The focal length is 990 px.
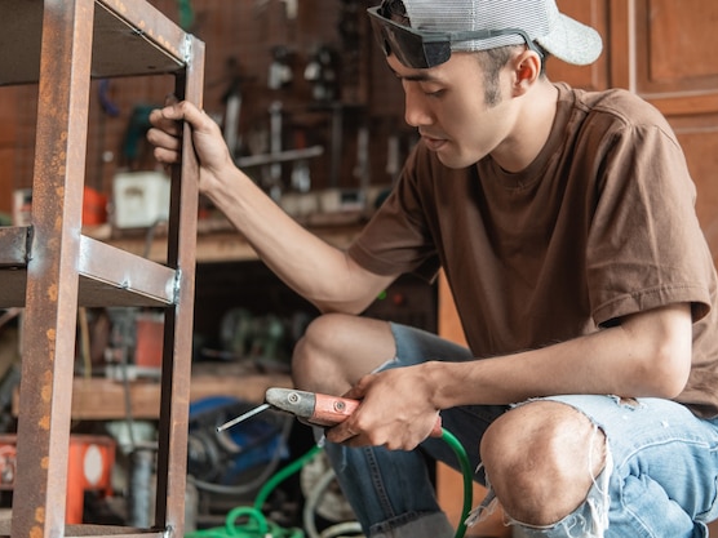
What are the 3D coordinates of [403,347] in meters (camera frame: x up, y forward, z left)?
(-0.14, 1.80, -0.08)

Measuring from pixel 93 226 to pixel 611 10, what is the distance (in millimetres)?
2072

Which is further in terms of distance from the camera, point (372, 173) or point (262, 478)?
point (372, 173)

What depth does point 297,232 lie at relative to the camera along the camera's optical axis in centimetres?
179

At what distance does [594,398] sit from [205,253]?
2.21m

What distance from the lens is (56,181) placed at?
1.18 meters

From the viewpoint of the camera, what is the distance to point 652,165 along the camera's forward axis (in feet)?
4.59

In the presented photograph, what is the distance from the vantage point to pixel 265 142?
405cm

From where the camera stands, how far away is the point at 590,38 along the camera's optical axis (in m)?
1.67

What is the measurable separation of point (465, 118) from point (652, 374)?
1.58 feet

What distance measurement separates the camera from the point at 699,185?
2.55 meters

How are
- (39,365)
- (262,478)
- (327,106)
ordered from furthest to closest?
1. (327,106)
2. (262,478)
3. (39,365)

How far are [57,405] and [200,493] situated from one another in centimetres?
217

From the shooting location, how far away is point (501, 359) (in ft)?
4.59

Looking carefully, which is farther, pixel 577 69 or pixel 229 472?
pixel 229 472

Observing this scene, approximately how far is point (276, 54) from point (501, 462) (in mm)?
3083

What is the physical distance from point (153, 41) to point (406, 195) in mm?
613

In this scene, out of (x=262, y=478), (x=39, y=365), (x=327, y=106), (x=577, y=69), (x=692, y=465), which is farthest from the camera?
(x=327, y=106)

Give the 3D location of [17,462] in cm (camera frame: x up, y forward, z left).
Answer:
(-22, 114, 39)

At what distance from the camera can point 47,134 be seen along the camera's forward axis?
119 centimetres

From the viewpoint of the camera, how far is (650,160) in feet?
4.60

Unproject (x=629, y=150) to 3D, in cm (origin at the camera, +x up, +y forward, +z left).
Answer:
(17, 143, -39)

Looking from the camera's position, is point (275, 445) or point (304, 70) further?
point (304, 70)
